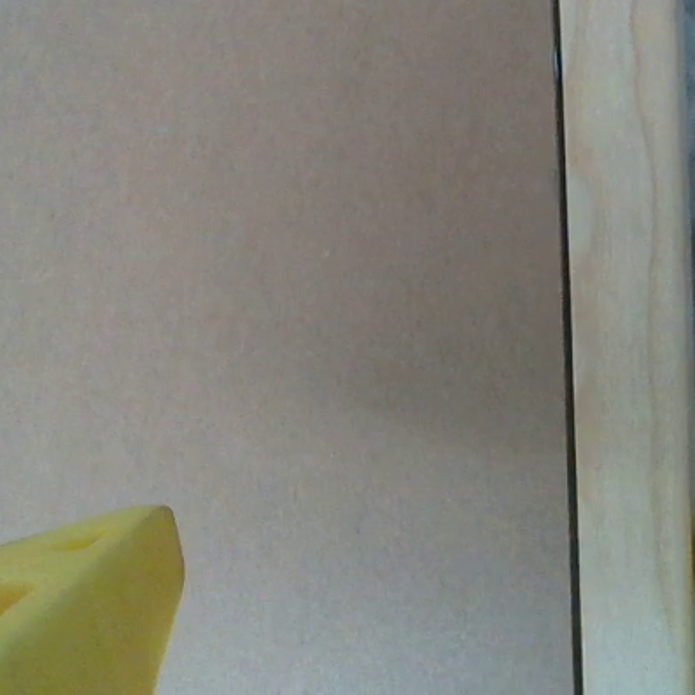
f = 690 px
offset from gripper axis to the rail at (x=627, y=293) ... right by 1.1 inches / up by 1.0 inches
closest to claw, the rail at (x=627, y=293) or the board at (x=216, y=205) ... rail
